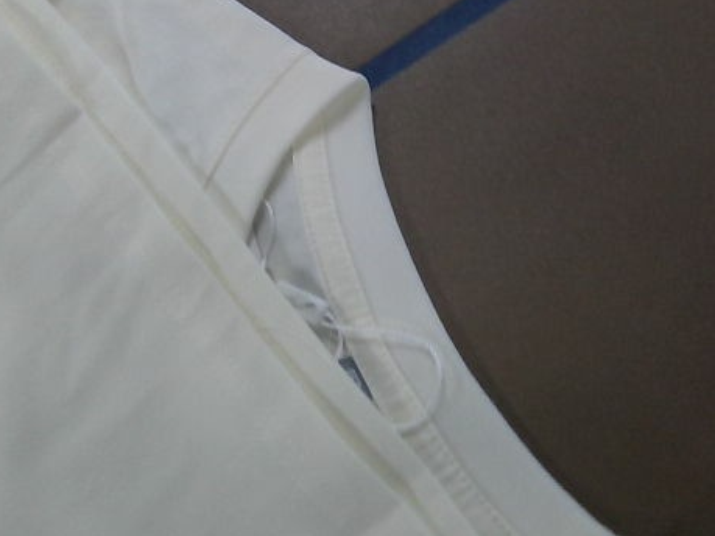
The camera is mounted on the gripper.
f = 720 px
[request] What's the depth to the surface at (309,223)? Tell me briefly.
[reply] Estimated at 22.5 cm.
[request] Would you say the surface at (178,510) lies more than 36 cm from where the camera is? Answer yes or no.
[reply] No.
[request] In this picture, how far from the camera is the surface at (334,208)? Tell me briefly.
[reply] I'd estimate 22.6 cm.
[request] Please report the distance between the lens and the surface at (128,144). Tell me briefly.
[reply] Somewhere near 24.2 cm.
[request] Compute the depth of the surface at (544,5) in camera coordinates. Tell me briefly.
[reply] The surface at (544,5) sits about 23.1 cm away.
[request] I need to know: is the surface at (221,343) over 9 cm from the camera? Answer yes or no.
[reply] Yes.
[request] what is distance between the surface at (544,5) and the surface at (128,144)
Tell me briefly.
[reply] I get 14.5 cm.
